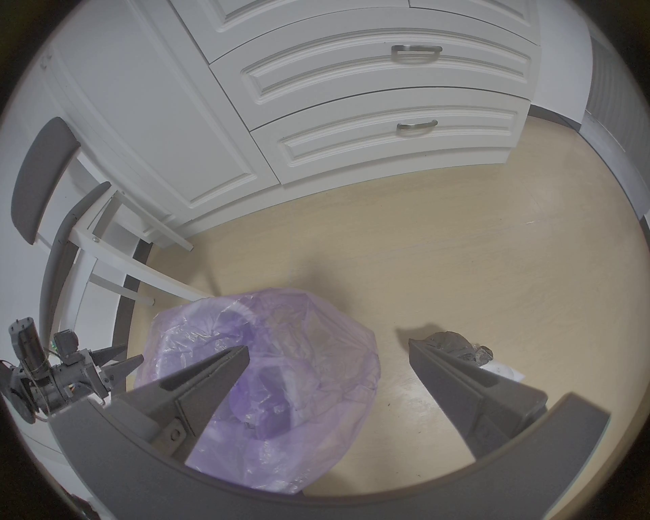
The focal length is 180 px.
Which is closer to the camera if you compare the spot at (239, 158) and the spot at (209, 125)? spot at (209, 125)
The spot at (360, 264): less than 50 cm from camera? yes
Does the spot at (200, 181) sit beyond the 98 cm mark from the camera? no
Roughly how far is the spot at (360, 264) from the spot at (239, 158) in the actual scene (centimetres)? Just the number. 41.8
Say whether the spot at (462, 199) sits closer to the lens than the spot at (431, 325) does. no
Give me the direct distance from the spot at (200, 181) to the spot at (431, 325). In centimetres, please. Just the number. 71.1
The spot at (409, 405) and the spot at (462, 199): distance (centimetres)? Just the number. 52.4
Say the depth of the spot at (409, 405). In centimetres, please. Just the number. 25.3
